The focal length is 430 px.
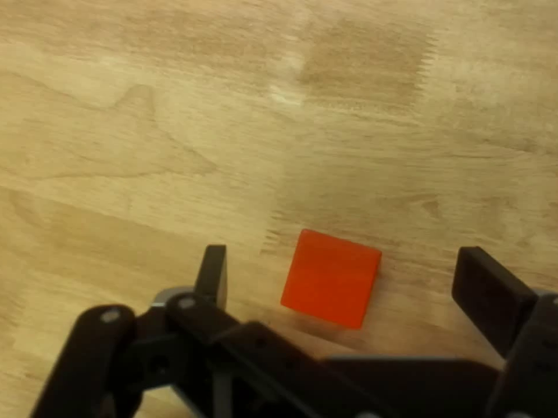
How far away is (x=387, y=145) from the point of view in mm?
203

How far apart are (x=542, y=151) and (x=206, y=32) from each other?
171 mm

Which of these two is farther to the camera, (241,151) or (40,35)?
(40,35)

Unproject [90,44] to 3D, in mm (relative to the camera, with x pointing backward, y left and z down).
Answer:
(-229, 103, -90)

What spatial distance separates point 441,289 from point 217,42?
16.3 centimetres

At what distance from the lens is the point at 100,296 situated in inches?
8.16

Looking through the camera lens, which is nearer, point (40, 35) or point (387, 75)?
point (387, 75)

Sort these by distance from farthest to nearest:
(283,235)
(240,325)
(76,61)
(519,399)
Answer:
(76,61)
(283,235)
(240,325)
(519,399)

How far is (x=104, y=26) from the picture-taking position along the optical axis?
9.05 inches

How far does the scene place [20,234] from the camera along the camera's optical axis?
21.7cm

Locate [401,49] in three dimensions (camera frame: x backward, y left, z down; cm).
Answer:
(-20.9, -5.9, -7.7)

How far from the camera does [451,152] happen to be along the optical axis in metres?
0.199

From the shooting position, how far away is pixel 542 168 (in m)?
0.194

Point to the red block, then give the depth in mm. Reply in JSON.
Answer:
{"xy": [332, 279], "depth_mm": 167}

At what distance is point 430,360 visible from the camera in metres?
0.096

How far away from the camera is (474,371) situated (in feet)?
0.308

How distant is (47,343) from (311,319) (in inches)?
5.17

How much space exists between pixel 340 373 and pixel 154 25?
0.679ft
